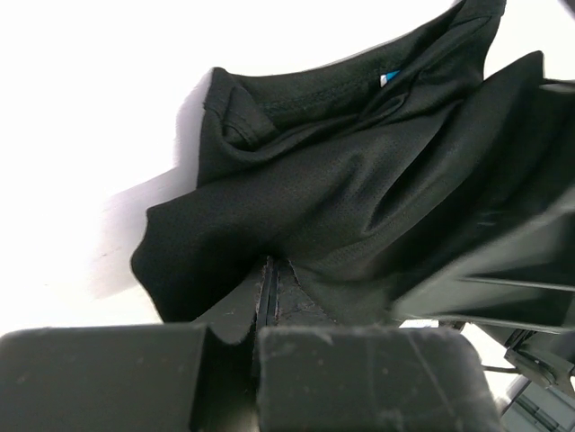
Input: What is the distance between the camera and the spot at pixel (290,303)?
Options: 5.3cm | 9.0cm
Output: 9.0cm
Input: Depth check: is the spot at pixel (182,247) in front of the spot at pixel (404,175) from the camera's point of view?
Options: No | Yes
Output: Yes
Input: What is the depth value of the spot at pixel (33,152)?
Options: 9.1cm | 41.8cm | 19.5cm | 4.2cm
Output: 9.1cm
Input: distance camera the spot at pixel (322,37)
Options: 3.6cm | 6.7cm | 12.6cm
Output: 12.6cm
